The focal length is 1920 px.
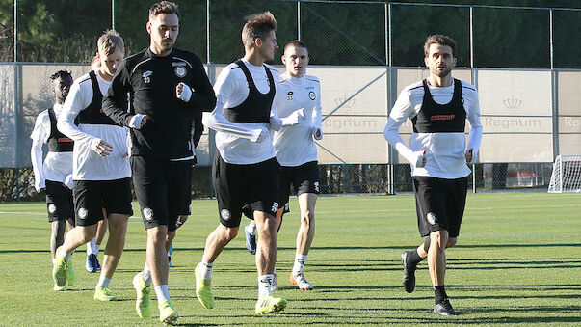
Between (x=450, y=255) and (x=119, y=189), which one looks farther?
(x=450, y=255)

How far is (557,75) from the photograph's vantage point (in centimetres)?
6700

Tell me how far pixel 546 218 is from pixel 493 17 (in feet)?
130

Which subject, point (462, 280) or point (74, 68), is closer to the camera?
point (462, 280)

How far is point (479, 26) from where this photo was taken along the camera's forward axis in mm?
76250

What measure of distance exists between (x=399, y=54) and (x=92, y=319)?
66.2m

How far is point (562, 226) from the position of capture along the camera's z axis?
32500 mm

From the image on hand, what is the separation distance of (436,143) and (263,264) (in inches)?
67.1

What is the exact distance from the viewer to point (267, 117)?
1473cm

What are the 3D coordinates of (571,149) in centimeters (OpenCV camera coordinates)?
(975, -47, 6656)

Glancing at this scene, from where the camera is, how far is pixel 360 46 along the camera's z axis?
7212 cm

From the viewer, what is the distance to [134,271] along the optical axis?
2067cm

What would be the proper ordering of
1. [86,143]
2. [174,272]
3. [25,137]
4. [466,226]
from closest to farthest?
[86,143]
[174,272]
[466,226]
[25,137]

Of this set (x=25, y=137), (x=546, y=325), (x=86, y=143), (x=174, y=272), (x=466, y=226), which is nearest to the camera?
(x=546, y=325)

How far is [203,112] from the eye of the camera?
46.2ft

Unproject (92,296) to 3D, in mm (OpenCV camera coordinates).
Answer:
(-1709, 1151, 16625)

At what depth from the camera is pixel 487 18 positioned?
248 feet

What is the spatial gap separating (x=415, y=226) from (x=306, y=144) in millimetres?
14542

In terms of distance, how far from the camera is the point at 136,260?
23.0 m

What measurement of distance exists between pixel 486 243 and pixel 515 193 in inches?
1535

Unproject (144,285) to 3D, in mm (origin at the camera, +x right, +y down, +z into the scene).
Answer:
(-1059, 878, 13891)

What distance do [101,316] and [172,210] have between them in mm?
971

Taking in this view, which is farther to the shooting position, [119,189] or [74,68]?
[74,68]
